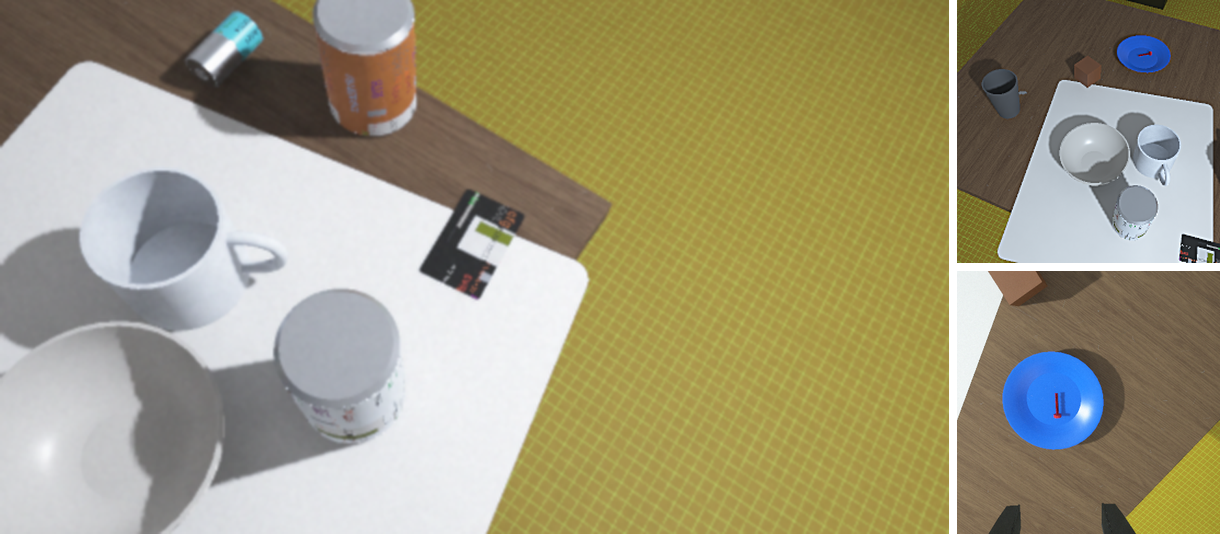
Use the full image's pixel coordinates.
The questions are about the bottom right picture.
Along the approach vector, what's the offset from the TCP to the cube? 262mm
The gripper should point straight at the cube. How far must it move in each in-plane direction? Left by 51mm; up by 152mm
